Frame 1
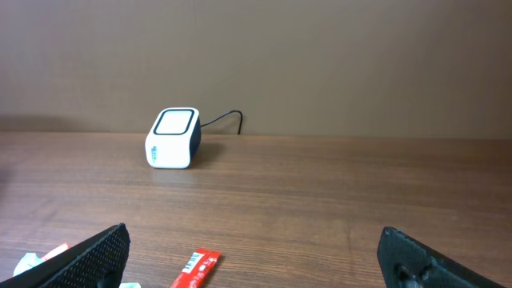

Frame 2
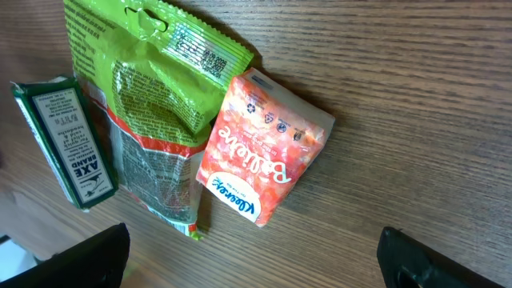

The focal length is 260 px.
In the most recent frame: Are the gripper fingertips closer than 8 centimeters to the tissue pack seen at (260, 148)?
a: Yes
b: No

a

